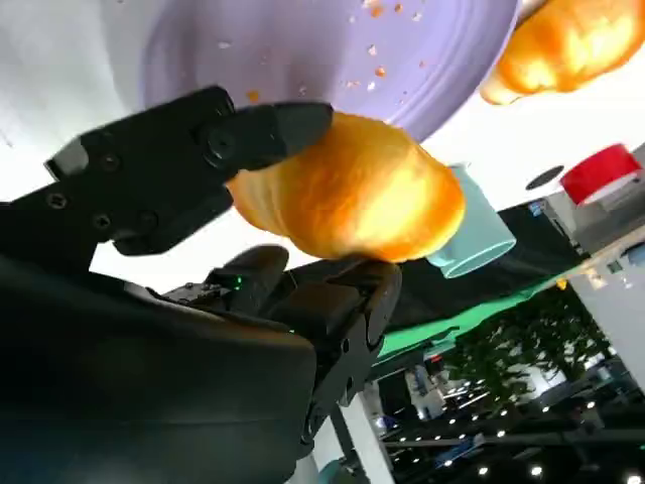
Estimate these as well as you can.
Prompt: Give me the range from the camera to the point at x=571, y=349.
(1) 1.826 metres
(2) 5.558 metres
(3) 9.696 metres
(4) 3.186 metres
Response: (4)

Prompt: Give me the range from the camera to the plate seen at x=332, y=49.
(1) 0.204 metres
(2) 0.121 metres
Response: (1)

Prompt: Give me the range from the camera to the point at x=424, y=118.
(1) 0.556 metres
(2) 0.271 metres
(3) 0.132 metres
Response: (2)

